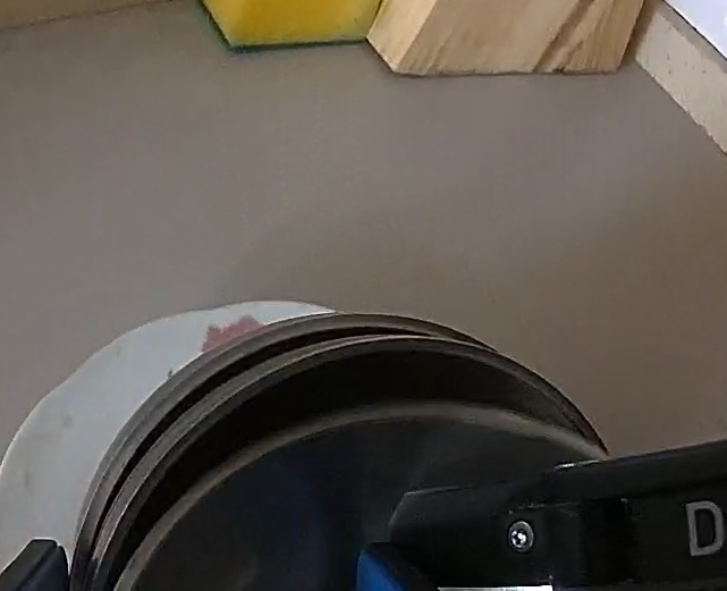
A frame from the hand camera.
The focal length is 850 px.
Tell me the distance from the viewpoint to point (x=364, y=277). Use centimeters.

32.4 cm.

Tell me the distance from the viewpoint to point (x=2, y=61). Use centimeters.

34.9 cm.

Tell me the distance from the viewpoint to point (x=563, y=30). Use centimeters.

42.6 cm.

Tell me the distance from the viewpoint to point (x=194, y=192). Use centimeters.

32.8 cm.

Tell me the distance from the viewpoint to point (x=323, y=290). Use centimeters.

31.5 cm.

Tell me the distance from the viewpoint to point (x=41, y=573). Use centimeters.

11.5 cm.

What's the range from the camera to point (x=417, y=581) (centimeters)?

11.7 cm.

